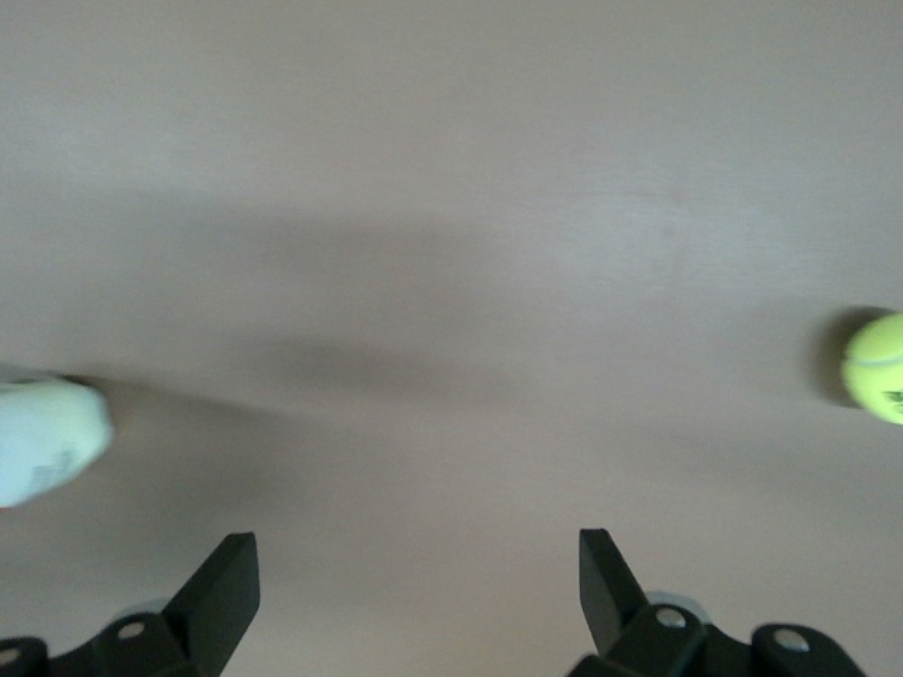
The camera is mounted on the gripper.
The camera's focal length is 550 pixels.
What left/right and up/down correction puts the tennis ball at pixel (872,366) dead ahead of the jaws? Measure in cm.
=> Right: 26.0cm; up: 2.6cm.
What is the remaining forward travel for the fingers to reach the tennis ball at pixel (872,366)? Measure in cm.
=> Roughly 15.9cm.
